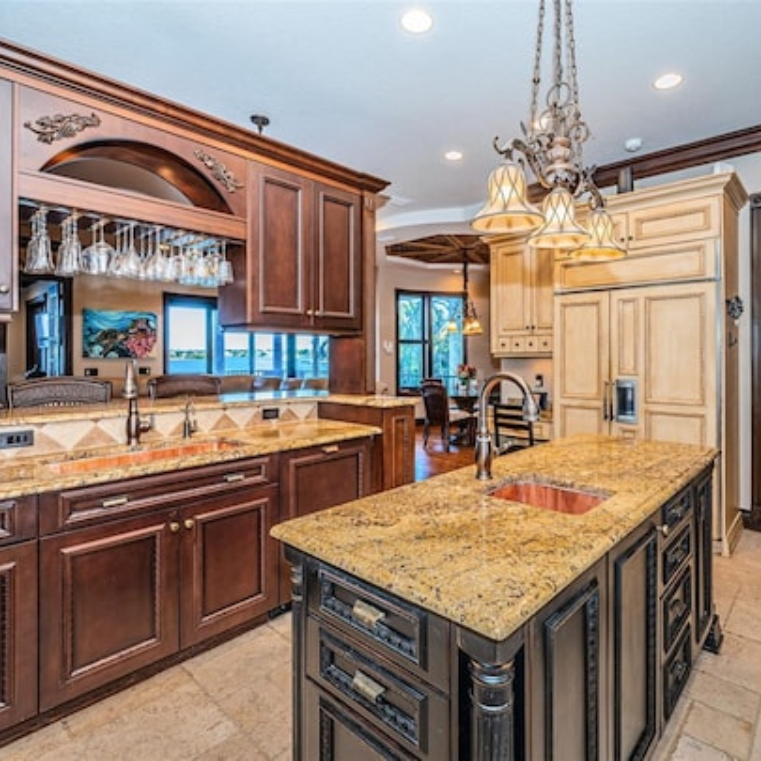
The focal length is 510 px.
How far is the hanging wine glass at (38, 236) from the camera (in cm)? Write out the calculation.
Edges: (38, 206), (38, 274)
Physical span ≈ 30.3 cm
Span in the image = 274 - 206 = 68 px
Distance = focal length * physical span / span in the image = 510 * 30.3 / 68 = 227.2 cm
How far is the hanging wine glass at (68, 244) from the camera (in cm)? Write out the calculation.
Edges: (70, 213), (69, 276)
Physical span ≈ 28.7 cm
Span in the image = sqrt((70 - 69)^2 + (276 - 213)^2) = 63 px
Distance = focal length * physical span / span in the image = 510 * 28.7 / 63 = 232.3 cm
